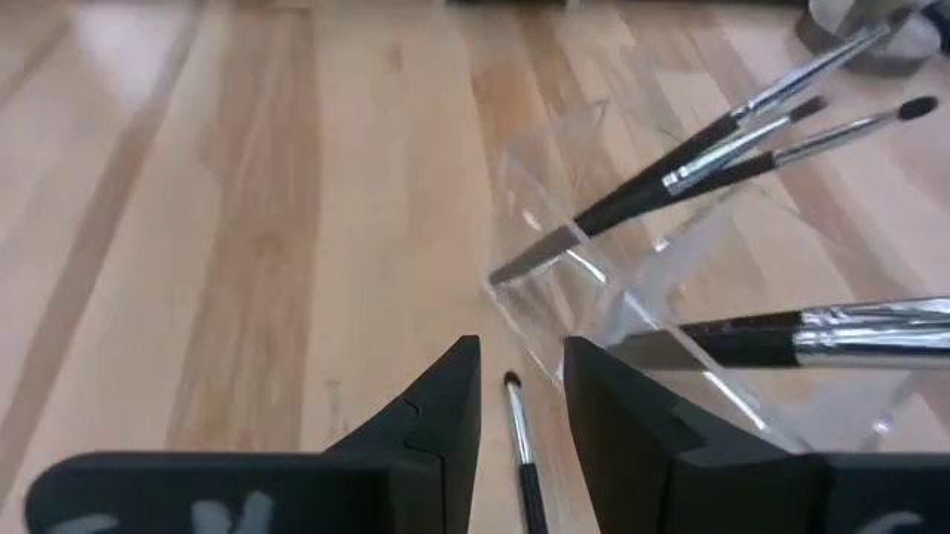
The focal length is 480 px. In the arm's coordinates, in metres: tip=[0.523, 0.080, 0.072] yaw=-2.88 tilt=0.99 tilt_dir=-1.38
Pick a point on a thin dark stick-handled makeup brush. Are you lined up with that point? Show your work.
Thin dark stick-handled makeup brush: pixel (658, 192)
Going straight down, the gripper lands at: (480, 452)
Offset right in the image: about 0.056 m
Offset up in the image: about 0.072 m
Image right, in the arm's axes = (cos(yaw), sin(yaw)) = (cos(-2.88), sin(-2.88)) = (-0.966, -0.259)
Image up, in the arm's axes = (-sin(yaw), cos(yaw)) = (0.259, -0.966)
Move = offset right * image right + offset up * image up = 0.056 * (-0.966, -0.259) + 0.072 * (0.259, -0.966) = (-0.035, -0.084) m
Target = tip + move = (0.523, 0.080) + (-0.035, -0.084) = (0.488, -0.004) m
Distance to move = sqrt((-0.035)^2 + (-0.084)^2) = 0.091 m
Lined up (within 0.02 m)? 0.091 >= 0.02, so no
